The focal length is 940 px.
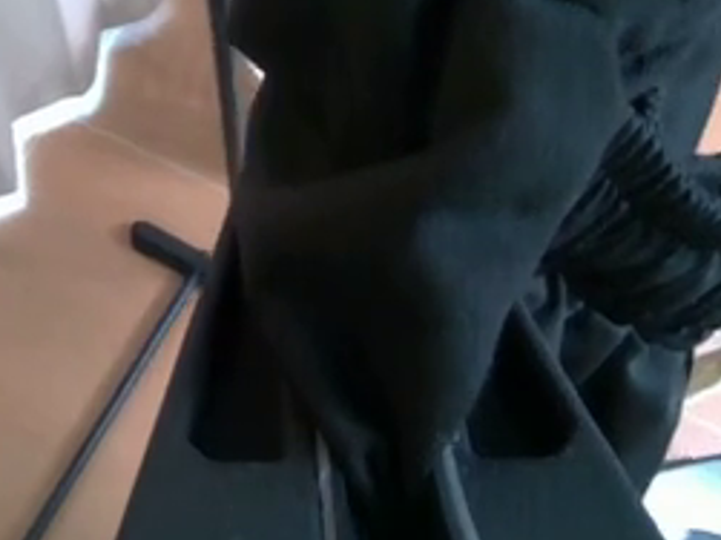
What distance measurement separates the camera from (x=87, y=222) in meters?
1.440

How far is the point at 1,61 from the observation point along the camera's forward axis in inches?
50.50

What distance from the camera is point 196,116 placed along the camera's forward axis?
151.7 cm

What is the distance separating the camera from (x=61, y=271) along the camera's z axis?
4.623 feet

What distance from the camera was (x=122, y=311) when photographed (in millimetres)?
1386

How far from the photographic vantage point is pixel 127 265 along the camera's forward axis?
1413mm

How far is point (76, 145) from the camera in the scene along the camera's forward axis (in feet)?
4.911

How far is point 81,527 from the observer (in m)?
1.260

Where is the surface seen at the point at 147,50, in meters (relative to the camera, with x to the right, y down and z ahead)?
(-0.371, -0.382, 1.572)

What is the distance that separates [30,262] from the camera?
141.2 centimetres
